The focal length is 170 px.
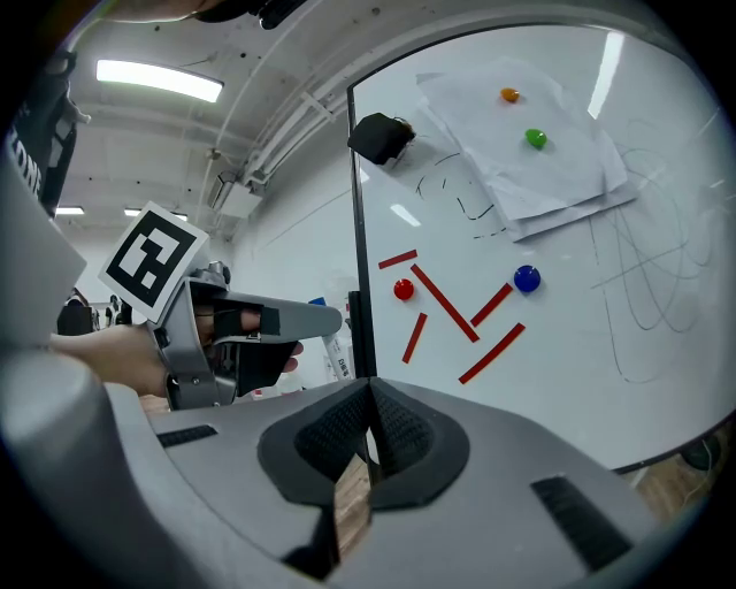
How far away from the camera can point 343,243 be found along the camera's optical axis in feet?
4.92

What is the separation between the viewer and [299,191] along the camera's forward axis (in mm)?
1909

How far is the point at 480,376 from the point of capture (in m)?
0.19

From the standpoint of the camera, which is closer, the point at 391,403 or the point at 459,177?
the point at 391,403

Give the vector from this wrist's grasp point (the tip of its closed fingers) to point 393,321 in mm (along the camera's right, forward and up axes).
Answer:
(42, 151, 11)

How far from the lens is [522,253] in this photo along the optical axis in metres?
0.16

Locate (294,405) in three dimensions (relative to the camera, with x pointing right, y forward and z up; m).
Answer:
(-0.034, 0.067, -0.051)

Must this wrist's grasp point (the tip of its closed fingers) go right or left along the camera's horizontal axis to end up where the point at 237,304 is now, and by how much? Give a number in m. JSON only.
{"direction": "left", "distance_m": 0.084}

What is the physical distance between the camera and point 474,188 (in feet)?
0.61

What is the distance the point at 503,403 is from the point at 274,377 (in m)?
0.27

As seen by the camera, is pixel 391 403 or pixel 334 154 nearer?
pixel 391 403

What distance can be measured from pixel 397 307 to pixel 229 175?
3.05 metres

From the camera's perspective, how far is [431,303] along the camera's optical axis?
22.5 cm

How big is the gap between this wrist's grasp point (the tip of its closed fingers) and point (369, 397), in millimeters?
16

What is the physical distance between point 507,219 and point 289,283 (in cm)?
219.3

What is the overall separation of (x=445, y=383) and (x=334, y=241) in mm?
1549

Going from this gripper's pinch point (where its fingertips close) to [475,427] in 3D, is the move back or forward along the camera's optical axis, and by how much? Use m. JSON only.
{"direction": "back", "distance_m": 0.056}

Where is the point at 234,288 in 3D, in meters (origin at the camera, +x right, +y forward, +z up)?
(-3.240, 3.513, 0.123)

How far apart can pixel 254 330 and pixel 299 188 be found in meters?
2.39

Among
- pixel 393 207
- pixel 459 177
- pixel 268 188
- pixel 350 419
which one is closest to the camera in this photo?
pixel 350 419

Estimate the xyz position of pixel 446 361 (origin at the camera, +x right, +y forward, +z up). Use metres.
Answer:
(0.102, 0.212, -0.091)

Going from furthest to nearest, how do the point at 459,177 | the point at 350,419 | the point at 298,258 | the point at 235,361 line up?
the point at 298,258 > the point at 459,177 > the point at 235,361 > the point at 350,419

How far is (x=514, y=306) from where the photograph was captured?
0.544 feet

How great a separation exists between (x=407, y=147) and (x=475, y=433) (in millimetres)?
346

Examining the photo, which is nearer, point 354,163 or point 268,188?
point 354,163

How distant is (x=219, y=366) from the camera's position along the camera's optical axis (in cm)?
12.2

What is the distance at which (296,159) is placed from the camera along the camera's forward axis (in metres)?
1.98
